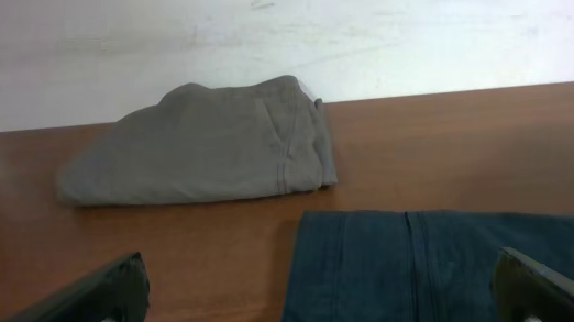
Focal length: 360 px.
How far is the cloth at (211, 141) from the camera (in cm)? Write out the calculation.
Actual size ≈ 31.1 cm
Edges: (84, 152), (328, 132)
Apparent size = √((328 − 84)² + (152 − 132)²) = 245 px
Depth = focal length × actual size / apparent size = 360 × 31.1 / 245 = 45.7 cm
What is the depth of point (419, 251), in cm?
29.3
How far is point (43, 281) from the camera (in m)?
0.320
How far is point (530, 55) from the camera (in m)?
0.624
